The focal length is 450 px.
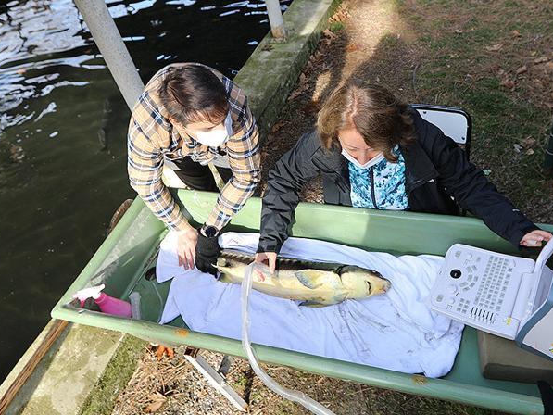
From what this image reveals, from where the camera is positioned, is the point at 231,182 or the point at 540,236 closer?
the point at 540,236

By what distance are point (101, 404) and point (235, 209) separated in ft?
4.37

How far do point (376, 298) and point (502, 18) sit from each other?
3.75 meters

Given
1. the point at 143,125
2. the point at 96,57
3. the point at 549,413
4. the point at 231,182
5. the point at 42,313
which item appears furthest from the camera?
the point at 96,57

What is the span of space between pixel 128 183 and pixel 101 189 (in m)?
0.28

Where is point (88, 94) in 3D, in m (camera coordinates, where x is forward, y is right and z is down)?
(5.65, -2.43, -1.46)

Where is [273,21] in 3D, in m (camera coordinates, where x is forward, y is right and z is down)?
(4.72, -0.03, -1.96)

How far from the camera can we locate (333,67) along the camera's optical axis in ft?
15.4

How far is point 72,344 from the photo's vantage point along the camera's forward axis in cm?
265

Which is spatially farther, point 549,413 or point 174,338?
point 174,338

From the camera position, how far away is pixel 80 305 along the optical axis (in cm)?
246

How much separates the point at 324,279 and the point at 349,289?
145 millimetres

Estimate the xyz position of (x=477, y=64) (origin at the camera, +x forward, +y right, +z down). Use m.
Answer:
(4.23, 1.85, -1.32)

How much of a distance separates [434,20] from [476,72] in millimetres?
1156

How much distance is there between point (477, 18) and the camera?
4.83 meters

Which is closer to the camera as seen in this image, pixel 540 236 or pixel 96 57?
pixel 540 236

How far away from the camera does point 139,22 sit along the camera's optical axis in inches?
277

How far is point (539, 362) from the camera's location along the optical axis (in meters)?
2.00

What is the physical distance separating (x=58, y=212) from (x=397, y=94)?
3.46m

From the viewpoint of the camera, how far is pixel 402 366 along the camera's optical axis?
2262mm

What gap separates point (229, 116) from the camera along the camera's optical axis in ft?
6.67

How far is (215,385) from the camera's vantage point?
2.43 m

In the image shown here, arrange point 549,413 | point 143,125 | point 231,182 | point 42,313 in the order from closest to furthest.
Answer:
point 549,413 < point 143,125 < point 231,182 < point 42,313
